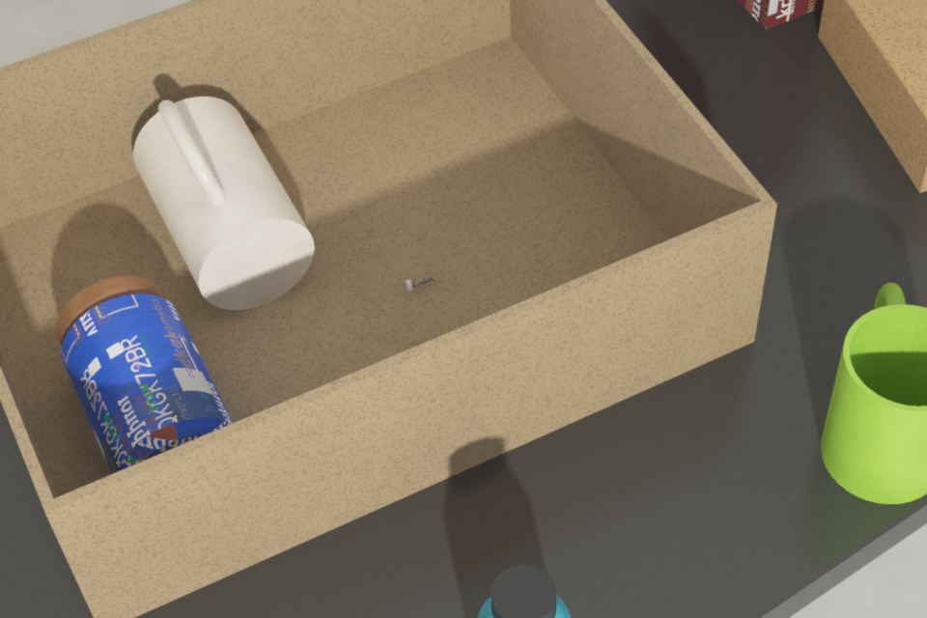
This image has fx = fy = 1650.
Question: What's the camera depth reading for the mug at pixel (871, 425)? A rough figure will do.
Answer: I'd say 838 millimetres.

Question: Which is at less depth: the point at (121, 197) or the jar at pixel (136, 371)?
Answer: The jar at pixel (136, 371) is in front.

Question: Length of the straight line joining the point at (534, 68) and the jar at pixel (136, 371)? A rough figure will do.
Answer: Best guess: 371 millimetres.

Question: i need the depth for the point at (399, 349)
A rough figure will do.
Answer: 959 millimetres.

